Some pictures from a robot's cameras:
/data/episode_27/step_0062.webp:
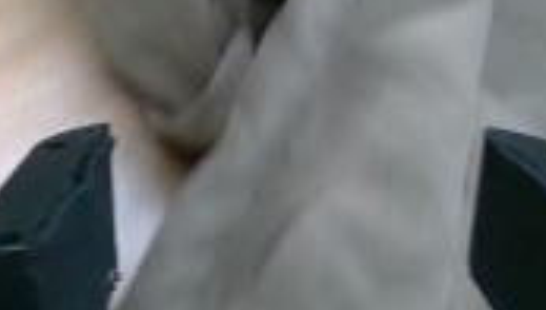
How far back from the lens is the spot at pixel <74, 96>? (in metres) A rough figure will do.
approximately 0.17 m
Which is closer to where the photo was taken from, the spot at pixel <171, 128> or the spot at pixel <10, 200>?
the spot at pixel <10, 200>
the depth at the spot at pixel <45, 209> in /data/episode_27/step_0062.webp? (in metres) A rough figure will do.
approximately 0.08 m
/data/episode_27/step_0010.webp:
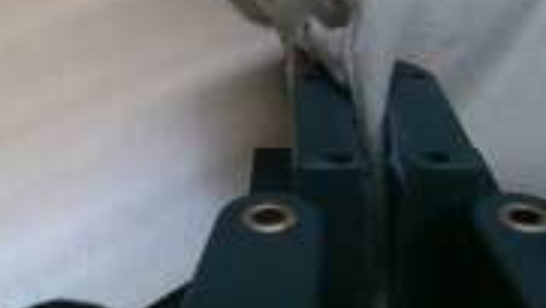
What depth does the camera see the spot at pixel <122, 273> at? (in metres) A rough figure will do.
approximately 0.15 m
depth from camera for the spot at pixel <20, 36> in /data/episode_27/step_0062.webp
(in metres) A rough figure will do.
approximately 0.18 m
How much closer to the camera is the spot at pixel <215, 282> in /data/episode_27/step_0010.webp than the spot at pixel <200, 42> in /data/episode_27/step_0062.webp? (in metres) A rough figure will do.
0.09 m
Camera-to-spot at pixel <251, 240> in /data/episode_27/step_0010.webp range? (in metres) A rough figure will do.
approximately 0.07 m
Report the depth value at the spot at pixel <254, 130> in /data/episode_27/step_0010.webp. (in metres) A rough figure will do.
approximately 0.17 m
